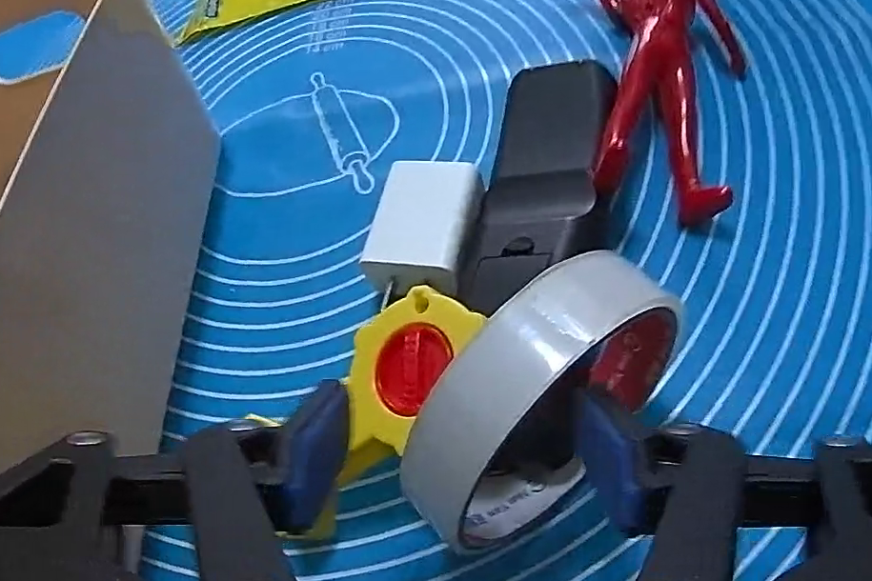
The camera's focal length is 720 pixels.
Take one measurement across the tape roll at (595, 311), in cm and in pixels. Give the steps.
Physical size ≈ 7.7 cm
Edges: (429, 522), (640, 271)
Apparent size = √((640 - 429)² + (522 - 271)²) = 328 px
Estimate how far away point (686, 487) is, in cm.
8.1
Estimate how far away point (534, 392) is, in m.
0.144
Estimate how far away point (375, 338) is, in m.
0.201
